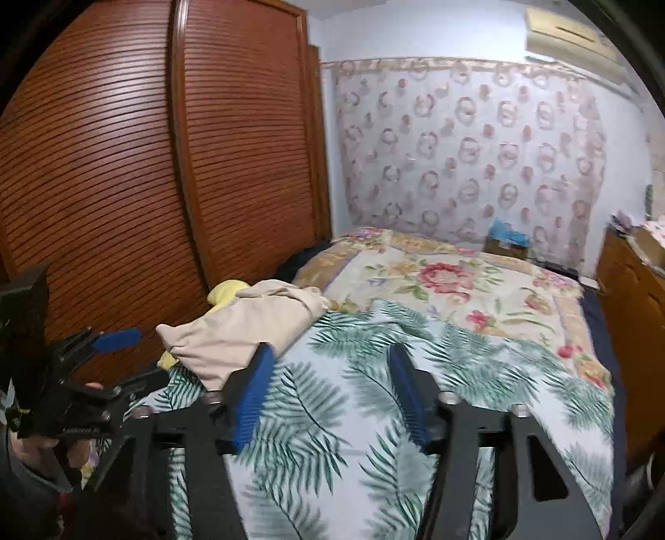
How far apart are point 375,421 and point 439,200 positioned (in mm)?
1867

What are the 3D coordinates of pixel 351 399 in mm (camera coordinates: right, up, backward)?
(27, -133, -275)

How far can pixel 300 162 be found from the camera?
3.693ft

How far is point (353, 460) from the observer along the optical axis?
20.9cm

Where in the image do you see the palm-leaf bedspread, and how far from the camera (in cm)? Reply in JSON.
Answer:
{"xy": [374, 415], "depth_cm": 25.3}

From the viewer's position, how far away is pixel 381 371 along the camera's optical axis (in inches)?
12.17

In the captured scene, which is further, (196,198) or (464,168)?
(464,168)

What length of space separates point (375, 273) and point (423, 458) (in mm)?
906

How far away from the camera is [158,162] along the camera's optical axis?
2.032 feet

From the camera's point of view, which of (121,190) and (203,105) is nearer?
(121,190)

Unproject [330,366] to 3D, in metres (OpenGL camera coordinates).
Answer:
(0.003, -0.107, -0.323)

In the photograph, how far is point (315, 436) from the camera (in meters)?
0.23

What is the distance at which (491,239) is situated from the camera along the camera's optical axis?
5.071 ft

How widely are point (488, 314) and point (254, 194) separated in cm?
99.6

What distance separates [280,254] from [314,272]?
0.772 feet

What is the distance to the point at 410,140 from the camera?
1.64 meters

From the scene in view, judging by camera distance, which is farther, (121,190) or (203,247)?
(203,247)

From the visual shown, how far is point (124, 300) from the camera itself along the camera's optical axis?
62.7 centimetres
